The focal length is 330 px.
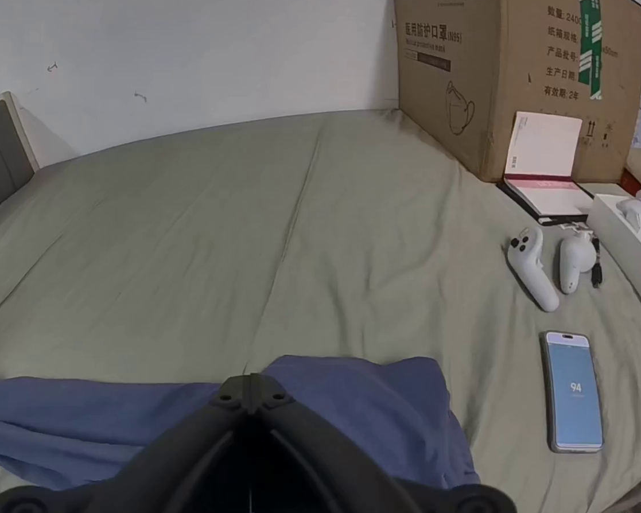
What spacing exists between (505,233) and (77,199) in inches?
38.21

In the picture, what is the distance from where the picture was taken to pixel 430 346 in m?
0.347

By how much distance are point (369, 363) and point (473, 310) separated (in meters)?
0.165

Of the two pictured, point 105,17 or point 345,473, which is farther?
point 105,17

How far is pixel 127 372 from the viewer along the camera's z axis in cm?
31.0

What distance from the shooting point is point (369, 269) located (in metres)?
0.443

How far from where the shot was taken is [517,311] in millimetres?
378

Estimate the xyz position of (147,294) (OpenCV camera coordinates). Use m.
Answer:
(-0.239, 0.056, 0.408)

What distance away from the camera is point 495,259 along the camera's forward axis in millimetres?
455

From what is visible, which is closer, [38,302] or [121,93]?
[38,302]

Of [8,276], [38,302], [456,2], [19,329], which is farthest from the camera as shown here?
[456,2]

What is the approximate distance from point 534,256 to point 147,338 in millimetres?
526

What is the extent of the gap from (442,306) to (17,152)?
4.910ft

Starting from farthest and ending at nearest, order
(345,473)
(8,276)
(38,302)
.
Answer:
(8,276) > (38,302) > (345,473)

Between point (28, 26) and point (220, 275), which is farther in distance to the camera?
point (28, 26)

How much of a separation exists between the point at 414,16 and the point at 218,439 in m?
1.080

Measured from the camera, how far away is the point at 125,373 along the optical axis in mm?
309

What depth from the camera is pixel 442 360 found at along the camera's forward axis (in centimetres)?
33.1

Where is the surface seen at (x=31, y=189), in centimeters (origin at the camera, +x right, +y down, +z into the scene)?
(-99.4, -23.7, 80.4)

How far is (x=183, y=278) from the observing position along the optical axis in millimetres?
435

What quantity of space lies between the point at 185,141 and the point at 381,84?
72.1 centimetres

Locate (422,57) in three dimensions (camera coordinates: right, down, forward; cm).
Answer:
(32.5, -56.6, 82.0)

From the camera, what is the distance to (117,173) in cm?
78.9
